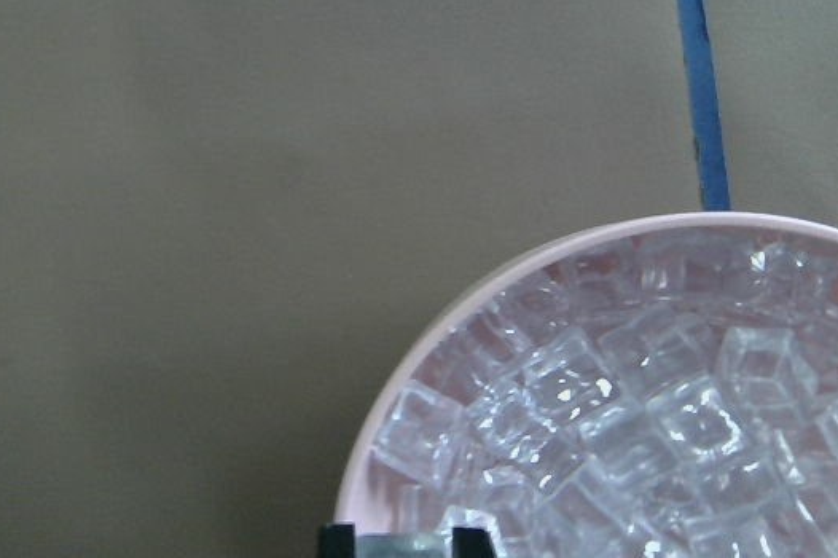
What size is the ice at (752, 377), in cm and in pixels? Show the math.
Actual size ≈ 2.9 cm
Opposite edges: (718, 376), (816, 379)
Size in pixels = sqrt((816 - 718)^2 + (379 - 376)^2) = 98 px
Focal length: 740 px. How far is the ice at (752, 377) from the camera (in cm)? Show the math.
Depth = focal length * actual size / size in pixels = 740 * 2.9 / 98 = 21.9 cm
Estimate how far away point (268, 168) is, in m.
0.293
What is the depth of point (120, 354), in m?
0.303
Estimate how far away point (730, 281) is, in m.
0.221
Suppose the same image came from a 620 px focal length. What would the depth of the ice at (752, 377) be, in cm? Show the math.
Depth = focal length * actual size / size in pixels = 620 * 2.9 / 98 = 18.3 cm
